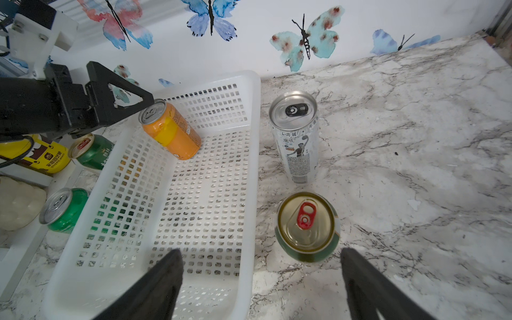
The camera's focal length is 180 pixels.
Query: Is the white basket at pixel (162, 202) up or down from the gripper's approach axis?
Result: Move down.
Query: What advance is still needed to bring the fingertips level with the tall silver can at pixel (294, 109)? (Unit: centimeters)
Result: I'd say 13.9 cm.
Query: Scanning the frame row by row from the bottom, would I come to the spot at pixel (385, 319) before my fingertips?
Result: Yes.
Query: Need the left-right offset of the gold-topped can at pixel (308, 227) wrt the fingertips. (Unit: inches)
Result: Something like 1.8 in right.
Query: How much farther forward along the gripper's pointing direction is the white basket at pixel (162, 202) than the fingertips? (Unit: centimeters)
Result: Estimated 21.7 cm.
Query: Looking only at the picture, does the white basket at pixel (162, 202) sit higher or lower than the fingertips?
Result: In the picture, the white basket at pixel (162, 202) appears higher than the fingertips.
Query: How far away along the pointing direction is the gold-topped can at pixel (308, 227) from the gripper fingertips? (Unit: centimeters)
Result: 6.1 cm.
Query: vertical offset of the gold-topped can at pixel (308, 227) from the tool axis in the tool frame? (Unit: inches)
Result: It's 1.6 in down in the gripper's frame.
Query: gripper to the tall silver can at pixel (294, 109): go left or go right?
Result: Right!
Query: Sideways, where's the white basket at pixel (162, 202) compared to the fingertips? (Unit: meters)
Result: Roughly 0.190 m left.
